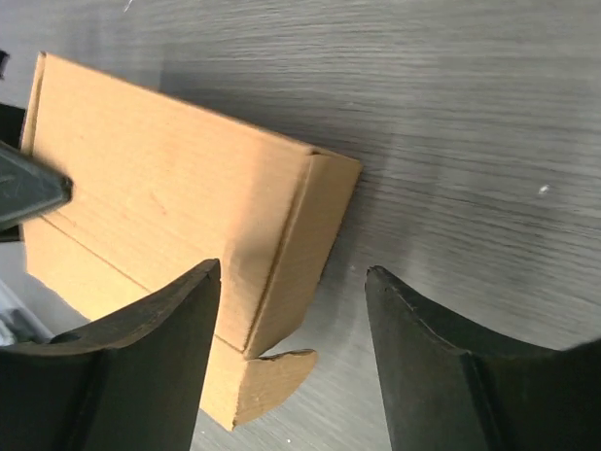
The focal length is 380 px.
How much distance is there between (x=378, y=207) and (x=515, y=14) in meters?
0.09

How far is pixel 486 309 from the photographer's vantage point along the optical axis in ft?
0.51

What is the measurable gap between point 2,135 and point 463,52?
12.03 inches

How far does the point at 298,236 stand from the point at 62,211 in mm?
157

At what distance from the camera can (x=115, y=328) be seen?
3.21 inches

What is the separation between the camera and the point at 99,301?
0.21 metres

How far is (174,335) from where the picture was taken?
0.318 feet

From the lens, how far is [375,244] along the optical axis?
0.18 meters

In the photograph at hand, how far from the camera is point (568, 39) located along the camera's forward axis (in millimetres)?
128

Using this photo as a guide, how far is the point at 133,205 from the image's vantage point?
186 mm

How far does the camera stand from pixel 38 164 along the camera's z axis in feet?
0.71

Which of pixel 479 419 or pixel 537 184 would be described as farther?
pixel 537 184

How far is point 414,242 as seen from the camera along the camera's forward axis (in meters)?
0.17

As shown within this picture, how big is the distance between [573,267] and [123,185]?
197 millimetres

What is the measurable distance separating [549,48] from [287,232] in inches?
4.43

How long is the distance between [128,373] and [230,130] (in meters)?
0.10

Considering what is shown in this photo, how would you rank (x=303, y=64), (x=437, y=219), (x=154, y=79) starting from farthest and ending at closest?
(x=154, y=79) > (x=303, y=64) > (x=437, y=219)

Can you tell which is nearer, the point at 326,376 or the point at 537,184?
the point at 537,184

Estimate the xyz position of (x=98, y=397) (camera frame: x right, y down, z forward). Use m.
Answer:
(-0.032, 0.028, 0.061)

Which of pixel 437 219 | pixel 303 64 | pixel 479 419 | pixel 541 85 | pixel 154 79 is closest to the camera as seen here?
pixel 479 419

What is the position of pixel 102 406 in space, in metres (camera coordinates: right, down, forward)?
(-0.033, 0.030, 0.062)

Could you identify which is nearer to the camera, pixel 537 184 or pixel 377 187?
pixel 537 184

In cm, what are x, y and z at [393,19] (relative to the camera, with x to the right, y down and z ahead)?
(4.0, -9.0, 16.4)
